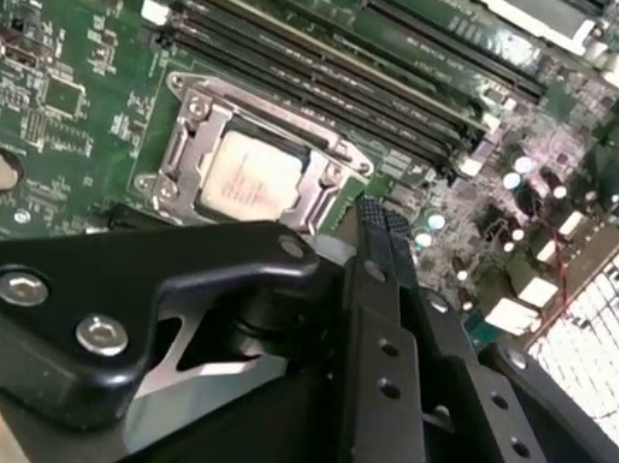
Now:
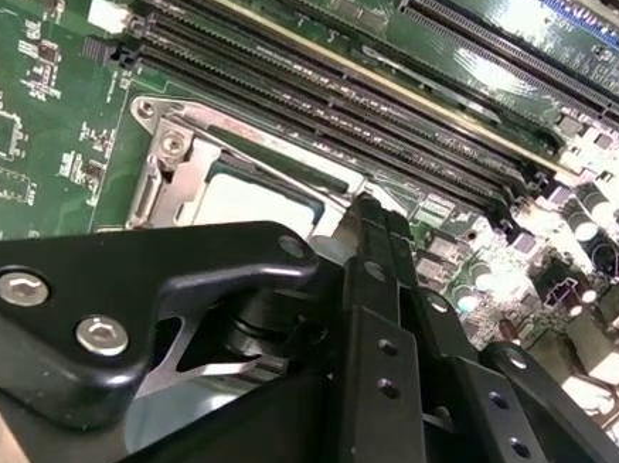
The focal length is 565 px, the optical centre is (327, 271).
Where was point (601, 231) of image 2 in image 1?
[524, 180]
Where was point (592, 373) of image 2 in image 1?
[521, 296]
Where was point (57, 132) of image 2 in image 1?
[111, 99]
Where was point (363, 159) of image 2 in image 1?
[339, 121]
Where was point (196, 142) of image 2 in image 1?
[214, 107]
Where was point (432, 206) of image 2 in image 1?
[393, 160]
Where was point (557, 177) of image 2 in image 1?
[486, 136]
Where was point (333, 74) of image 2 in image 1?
[315, 56]
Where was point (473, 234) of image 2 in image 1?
[426, 184]
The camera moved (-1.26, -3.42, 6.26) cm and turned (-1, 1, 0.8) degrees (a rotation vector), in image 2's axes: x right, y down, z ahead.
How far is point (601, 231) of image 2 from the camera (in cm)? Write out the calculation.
Match in image 1: (524, 180)
Lens distortion: small
Corrected for the turn = (524, 180) rotated by (1, -1, -0.8) degrees = (512, 168)
Shift in x = 512 − 601 = -89 px
Pixels from centre = 512 − 327 = 185 px
Depth = (focal length × move right − pixels from centre × move ahead) / shift = (565 × (-1.26) − 185 × 6.26) / (-89) = (-711.9 − 1158.1) / (-89) = -1870 / (-89) = 21.0 cm
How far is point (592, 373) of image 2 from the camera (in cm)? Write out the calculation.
Match in image 1: (521, 296)
Lens distortion: small
Corrected for the turn = (521, 296) rotated by (1, -1, -0.8) degrees = (510, 283)
Shift in y = 283 − 373 = -90 px
Pixels from centre = 283 − 271 = 12 px
Depth = (focal length × move down − pixels from centre × move ahead) / shift = (565 × (-3.42) − 12 × 6.26) / (-90) = (-1932.3 − 75.12) / (-90) = -2007.42 / (-90) = 22.3 cm
